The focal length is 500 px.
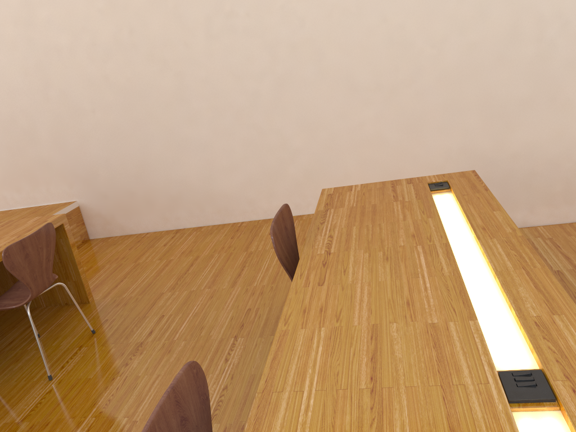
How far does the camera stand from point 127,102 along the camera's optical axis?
4084 millimetres

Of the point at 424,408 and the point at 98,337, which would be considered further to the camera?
the point at 98,337

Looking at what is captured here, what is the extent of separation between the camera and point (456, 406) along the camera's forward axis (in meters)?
0.98

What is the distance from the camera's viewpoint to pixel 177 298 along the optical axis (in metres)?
3.06

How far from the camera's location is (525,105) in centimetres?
362

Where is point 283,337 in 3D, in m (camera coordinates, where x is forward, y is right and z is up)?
(1.32, -0.01, -0.32)

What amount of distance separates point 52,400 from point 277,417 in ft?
5.52

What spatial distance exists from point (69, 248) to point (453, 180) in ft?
7.56

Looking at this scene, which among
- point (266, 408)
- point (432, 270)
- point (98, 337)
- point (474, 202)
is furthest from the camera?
point (98, 337)

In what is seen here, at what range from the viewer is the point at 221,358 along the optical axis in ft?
7.76

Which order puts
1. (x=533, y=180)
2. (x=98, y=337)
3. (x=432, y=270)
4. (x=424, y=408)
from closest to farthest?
(x=424, y=408) < (x=432, y=270) < (x=98, y=337) < (x=533, y=180)

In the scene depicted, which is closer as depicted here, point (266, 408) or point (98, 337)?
point (266, 408)

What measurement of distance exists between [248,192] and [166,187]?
73 cm

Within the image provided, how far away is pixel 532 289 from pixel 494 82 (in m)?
2.69

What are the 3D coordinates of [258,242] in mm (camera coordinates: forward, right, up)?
(3744, -222, -196)

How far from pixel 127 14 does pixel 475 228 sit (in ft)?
10.6

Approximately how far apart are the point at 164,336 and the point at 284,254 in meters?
1.06

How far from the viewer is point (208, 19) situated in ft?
12.3

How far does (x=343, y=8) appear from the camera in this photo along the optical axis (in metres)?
3.59

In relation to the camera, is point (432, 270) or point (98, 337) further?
point (98, 337)

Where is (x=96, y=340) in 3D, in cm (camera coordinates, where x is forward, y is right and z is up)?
(275, -106, -68)

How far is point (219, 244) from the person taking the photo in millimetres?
3848

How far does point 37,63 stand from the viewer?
161 inches
